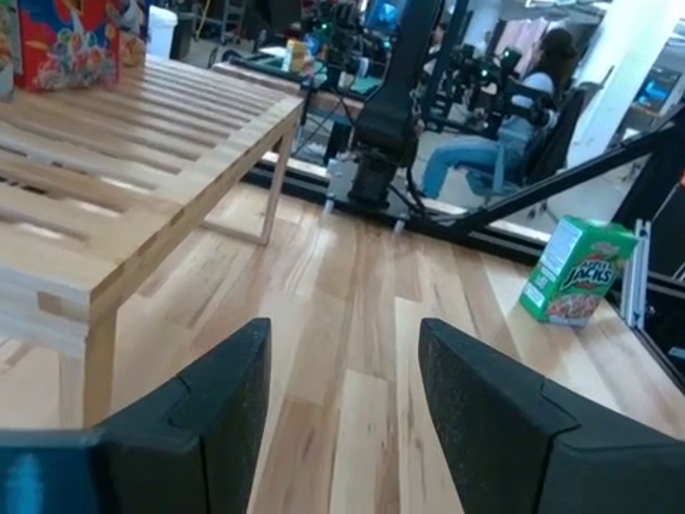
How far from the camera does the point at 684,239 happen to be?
2891 mm

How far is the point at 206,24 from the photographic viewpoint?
16.047 ft

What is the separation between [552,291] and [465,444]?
49.5cm

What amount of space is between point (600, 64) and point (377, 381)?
4820 mm

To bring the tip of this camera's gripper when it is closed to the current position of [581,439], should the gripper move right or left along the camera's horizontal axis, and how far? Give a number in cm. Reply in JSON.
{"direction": "right", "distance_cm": 2.7}

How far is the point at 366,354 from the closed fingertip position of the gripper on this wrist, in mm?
304

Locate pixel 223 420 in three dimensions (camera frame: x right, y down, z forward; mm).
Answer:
(-17, 23, 63)

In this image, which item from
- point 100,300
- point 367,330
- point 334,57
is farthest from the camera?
point 334,57

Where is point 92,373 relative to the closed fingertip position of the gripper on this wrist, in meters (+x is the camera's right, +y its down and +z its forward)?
(-0.082, 0.017, 0.031)

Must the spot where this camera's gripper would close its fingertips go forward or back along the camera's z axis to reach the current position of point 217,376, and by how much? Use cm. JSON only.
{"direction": "back", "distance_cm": 3.8}

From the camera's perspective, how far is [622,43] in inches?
164.13

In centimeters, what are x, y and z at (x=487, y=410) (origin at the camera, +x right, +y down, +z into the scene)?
(2.3, 2.5, 7.6)

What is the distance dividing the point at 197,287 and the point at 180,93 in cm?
17.1

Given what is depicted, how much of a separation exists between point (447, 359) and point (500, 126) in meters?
1.77

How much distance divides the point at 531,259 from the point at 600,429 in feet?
2.21

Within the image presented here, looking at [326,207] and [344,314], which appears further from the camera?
[326,207]

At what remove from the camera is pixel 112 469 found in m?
0.03

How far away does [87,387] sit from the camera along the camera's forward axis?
0.14m

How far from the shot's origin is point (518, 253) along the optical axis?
27.29 inches

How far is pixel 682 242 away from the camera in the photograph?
9.509 ft

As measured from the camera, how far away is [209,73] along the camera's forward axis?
0.45m

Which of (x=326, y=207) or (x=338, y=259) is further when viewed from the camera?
(x=326, y=207)

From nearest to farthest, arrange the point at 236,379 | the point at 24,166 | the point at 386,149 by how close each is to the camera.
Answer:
the point at 236,379 < the point at 24,166 < the point at 386,149

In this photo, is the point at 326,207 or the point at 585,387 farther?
the point at 326,207

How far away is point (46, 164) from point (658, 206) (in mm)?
707

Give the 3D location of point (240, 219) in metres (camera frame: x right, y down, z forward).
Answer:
(-0.128, -0.047, 0.571)

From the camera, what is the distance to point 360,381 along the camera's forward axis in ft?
1.23
